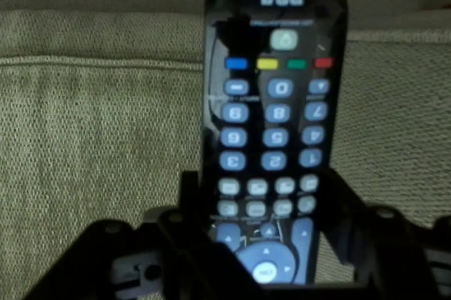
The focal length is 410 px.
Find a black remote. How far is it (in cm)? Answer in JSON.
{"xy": [277, 8], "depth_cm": 12.5}
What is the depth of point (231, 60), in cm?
12.9
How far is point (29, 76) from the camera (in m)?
0.312
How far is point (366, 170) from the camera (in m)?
0.267
